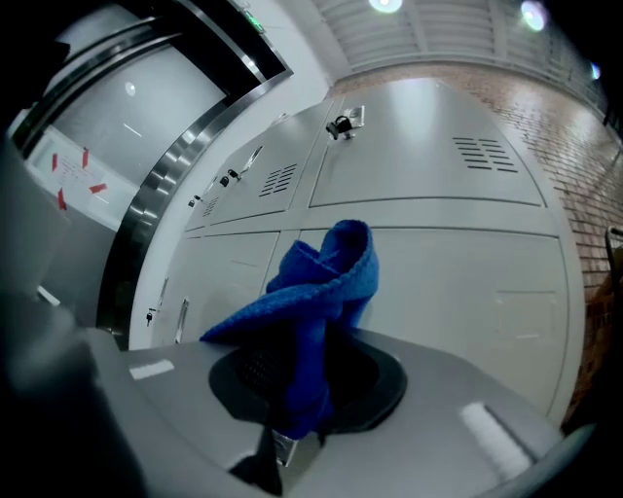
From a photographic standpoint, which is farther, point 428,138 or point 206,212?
point 206,212

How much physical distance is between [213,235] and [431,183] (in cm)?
37.5

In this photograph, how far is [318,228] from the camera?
15.3 centimetres

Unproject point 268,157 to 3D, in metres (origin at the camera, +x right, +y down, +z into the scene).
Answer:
(-0.109, -0.225, 0.319)

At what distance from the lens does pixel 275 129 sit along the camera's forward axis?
416 mm

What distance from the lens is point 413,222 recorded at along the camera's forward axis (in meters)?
0.108

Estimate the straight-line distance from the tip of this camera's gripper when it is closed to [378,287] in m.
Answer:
0.061

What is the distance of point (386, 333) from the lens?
8.8cm

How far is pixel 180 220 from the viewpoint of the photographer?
501 millimetres

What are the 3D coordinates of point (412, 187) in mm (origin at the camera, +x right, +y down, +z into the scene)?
(96, -59, 120)

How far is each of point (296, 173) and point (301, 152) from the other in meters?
0.067

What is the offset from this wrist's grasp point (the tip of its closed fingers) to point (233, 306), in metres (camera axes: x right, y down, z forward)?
(-0.096, 0.022, 0.063)

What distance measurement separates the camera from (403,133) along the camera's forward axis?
151 mm

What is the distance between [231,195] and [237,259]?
0.723 feet

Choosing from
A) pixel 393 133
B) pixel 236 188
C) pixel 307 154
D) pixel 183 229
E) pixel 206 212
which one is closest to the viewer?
pixel 393 133

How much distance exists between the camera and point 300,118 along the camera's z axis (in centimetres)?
36.1

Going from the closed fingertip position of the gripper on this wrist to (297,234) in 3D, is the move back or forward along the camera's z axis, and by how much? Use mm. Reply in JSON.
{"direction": "forward", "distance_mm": 57}

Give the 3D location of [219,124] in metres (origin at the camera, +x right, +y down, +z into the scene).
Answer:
(-0.522, -0.701, 0.594)

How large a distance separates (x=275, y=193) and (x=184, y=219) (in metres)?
0.576

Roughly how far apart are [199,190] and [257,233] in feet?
2.059

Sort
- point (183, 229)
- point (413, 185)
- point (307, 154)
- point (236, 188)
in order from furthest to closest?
point (183, 229), point (236, 188), point (307, 154), point (413, 185)

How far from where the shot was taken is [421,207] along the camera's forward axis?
10.8cm

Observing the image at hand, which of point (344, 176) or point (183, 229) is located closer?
point (344, 176)

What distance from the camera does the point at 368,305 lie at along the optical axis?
3.99 inches

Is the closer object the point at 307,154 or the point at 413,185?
the point at 413,185

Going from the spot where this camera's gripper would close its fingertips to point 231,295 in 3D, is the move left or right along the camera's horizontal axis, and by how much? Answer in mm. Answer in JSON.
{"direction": "left", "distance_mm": 103}

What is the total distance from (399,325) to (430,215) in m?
0.091
